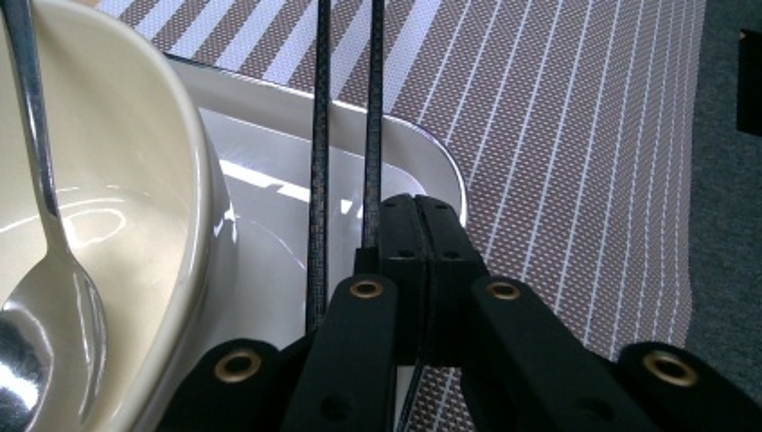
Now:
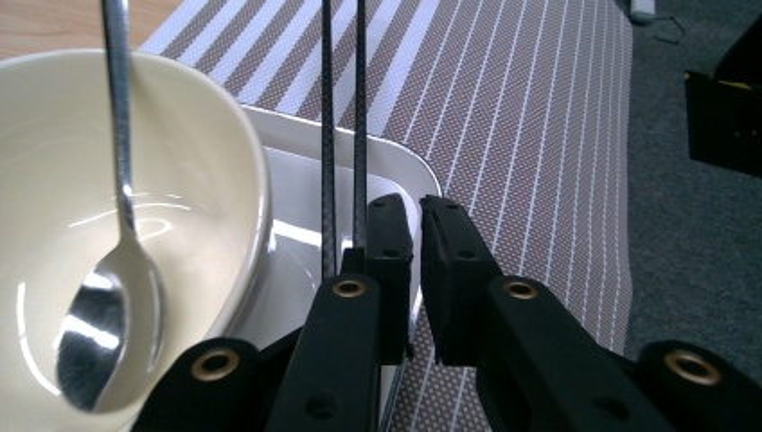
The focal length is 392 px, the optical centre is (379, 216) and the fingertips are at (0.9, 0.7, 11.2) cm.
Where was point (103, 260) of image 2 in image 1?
[25, 274]
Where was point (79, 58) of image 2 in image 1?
out of view
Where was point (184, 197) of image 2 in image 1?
[125, 186]
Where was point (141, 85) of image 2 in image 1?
[52, 38]
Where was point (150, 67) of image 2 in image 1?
[58, 14]
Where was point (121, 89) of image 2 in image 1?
[25, 49]
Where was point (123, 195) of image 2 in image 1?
[42, 193]
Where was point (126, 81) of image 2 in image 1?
[31, 37]
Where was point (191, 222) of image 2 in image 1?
[145, 218]
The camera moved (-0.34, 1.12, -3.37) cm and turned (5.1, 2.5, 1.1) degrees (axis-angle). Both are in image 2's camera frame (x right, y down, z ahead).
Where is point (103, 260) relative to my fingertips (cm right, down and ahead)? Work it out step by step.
Same point in image 1: (25, 274)
Lens distortion: small
Corrected for the turn = (25, 274) rotated by (-5.1, -2.5, -1.1) degrees = (-13, 321)
Shift in x = -13 - 103 = -116 px
Pixels from centre = -13 - 379 = -392 px
Depth = (focal length * move right - pixels from centre * move ahead) / shift = (392 * (-0.34) - (-392) * (-3.37)) / (-116) = (-133.28 - 1321.04) / (-116) = -1454.32 / (-116) = 12.5 cm
Right of the camera = (x - centre x) * depth / focal length = (103 - 379) * 12.5 / 392 = -8.8 cm
Down from the camera = (y - centre y) * depth / focal length = (260 - 216) * 12.5 / 392 = 1.4 cm
Offset = (right, down, depth) - fingertips = (-8.8, 1.4, 12.5) - (0.9, 0.7, 11.2) = (-9.7, 0.7, 1.3) cm
If I closed now, would that point be between the fingertips? no
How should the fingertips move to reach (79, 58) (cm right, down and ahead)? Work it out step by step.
Same point in image 1: out of view, so can't triangulate
Estimated depth ~ 11.8 cm
Right of the camera = (x - centre x) * depth / focal length = (79 - 379) * 11.8 / 392 = -9.0 cm
Down from the camera = (y - centre y) * depth / focal length = (58 - 216) * 11.8 / 392 = -4.8 cm
Offset = (right, down, depth) - fingertips = (-9.0, -4.8, 11.8) - (0.9, 0.7, 11.2) = (-9.9, -5.5, 0.6) cm
If I closed now, would that point be between the fingertips? no
